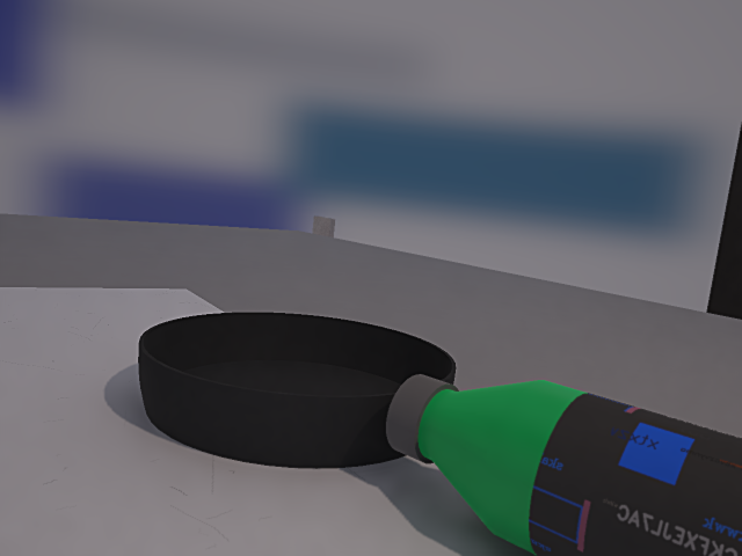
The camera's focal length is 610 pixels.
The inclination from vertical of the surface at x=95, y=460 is 90°.
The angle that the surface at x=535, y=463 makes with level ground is 68°.
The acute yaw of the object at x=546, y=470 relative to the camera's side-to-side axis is 41°.
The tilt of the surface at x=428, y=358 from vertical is 3°.
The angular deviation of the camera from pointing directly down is 83°.
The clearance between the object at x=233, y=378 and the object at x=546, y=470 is 0.008 metres.
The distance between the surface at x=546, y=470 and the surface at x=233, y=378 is 0.197 metres.
